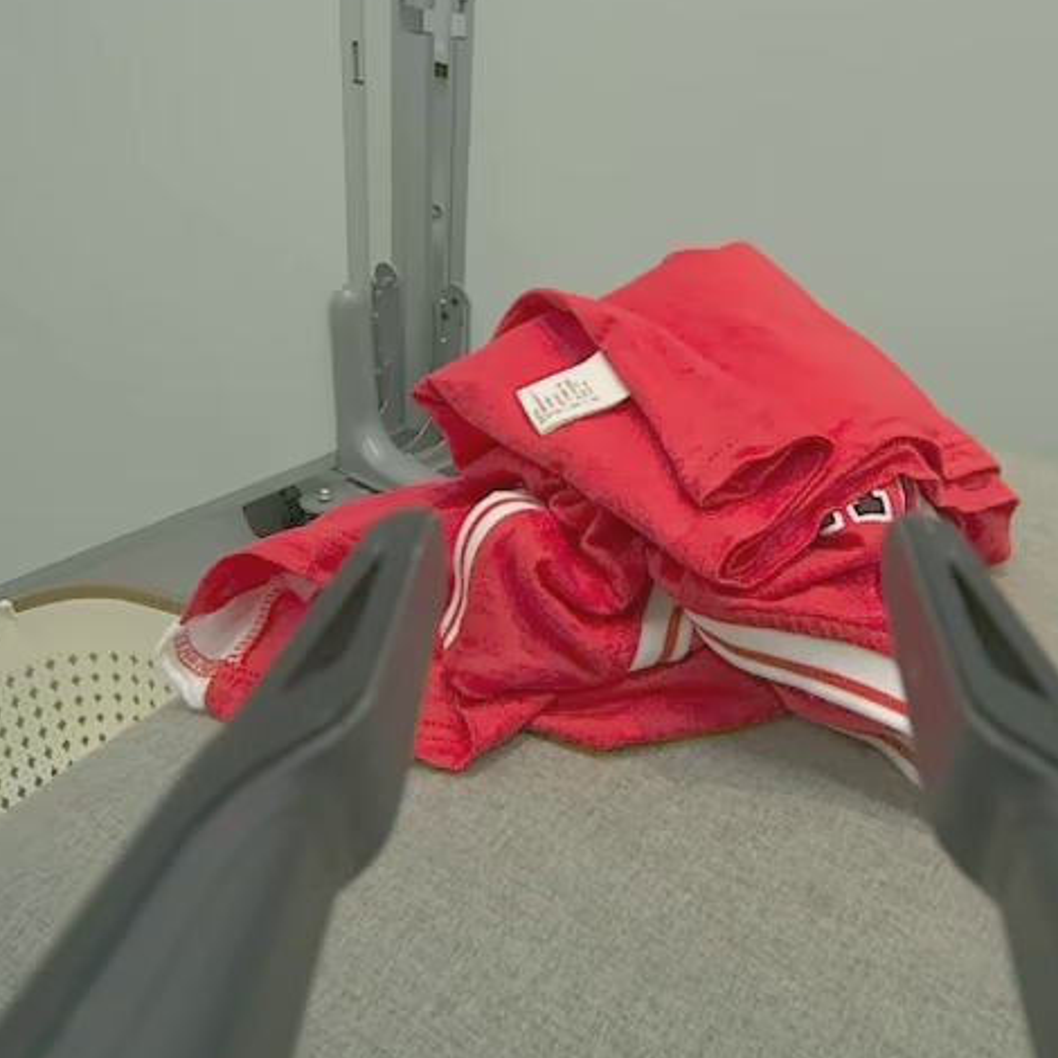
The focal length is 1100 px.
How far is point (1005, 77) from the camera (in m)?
0.772
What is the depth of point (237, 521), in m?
1.096
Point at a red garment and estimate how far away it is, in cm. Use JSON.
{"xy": [676, 498], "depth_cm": 30.2}
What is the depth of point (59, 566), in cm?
89.7
